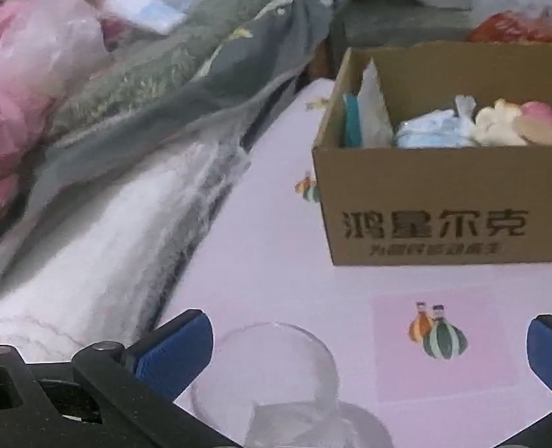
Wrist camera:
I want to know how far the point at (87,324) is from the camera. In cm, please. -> 32.0 cm
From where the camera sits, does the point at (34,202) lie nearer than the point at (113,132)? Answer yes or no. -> yes
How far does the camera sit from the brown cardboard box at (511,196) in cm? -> 31.1 cm
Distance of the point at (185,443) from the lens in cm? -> 6.8 cm
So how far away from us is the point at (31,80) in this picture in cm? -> 60.3 cm
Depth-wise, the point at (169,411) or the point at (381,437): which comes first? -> the point at (169,411)
